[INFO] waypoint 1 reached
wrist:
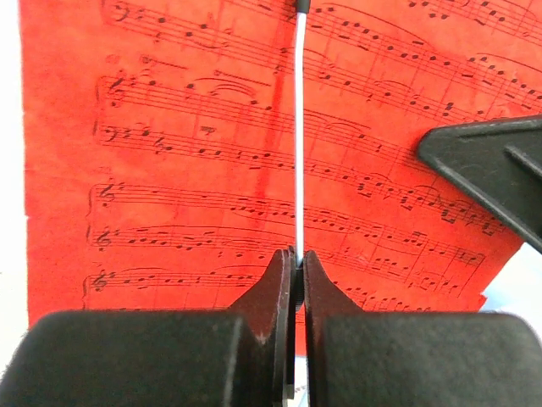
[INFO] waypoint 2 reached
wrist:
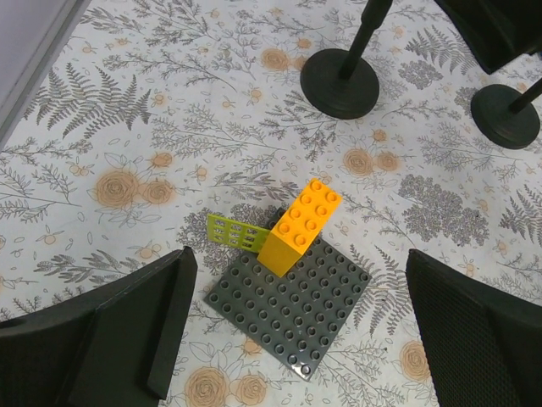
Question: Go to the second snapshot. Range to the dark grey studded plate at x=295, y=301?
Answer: Around 14.4 inches.

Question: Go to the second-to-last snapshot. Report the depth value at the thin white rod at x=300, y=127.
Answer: It's roughly 5.6 inches from the lens.

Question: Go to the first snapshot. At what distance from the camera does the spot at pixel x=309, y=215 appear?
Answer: It's roughly 6.6 inches from the lens.

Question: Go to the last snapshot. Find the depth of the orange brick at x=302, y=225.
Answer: Roughly 11.6 inches.

